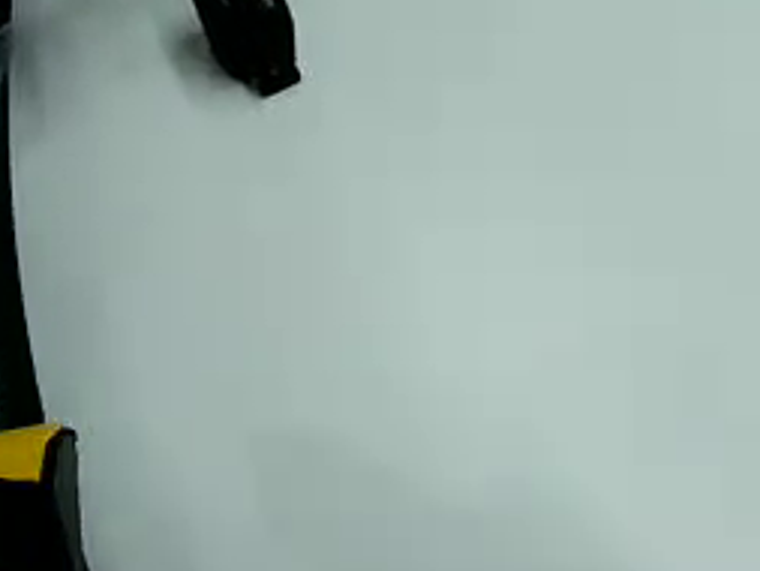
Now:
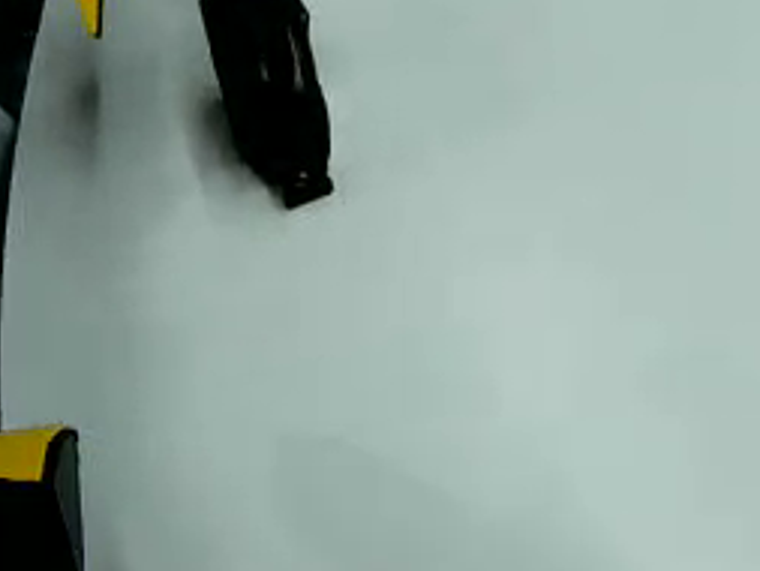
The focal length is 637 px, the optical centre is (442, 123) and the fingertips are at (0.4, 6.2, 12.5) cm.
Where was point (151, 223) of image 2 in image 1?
[138, 156]
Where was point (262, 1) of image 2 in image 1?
out of view
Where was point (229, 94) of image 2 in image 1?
[205, 11]
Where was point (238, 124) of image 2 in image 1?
[214, 35]
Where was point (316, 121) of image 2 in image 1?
[285, 33]
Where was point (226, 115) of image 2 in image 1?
[203, 34]
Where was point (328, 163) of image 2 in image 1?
[295, 62]
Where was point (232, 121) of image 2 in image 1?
[209, 35]
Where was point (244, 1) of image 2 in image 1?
out of view
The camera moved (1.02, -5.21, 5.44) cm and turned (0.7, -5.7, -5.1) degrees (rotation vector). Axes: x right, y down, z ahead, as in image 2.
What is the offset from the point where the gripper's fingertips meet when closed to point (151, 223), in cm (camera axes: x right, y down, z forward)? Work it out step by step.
In image 1: (138, 156)
Lens distortion: too large to triangulate
Depth by eye ≈ 27.3 cm
Right of the camera ≈ -13.6 cm
Down from the camera ≈ 4.7 cm
Offset = (right, down, depth) - fingertips = (-13.6, 4.7, 27.3) - (0.4, 6.2, 12.5) = (-14.0, -1.5, 14.8) cm
Is that point where the fingertips would close? no
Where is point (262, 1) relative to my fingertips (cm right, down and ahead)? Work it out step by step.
In image 1: out of view, so can't triangulate
Depth by eye ≈ 27.7 cm
Right of the camera ≈ -8.2 cm
Down from the camera ≈ -5.5 cm
Offset = (right, down, depth) - fingertips = (-8.2, -5.5, 27.7) - (0.4, 6.2, 12.5) = (-8.6, -11.7, 15.2) cm
Is that point where the fingertips would close? no
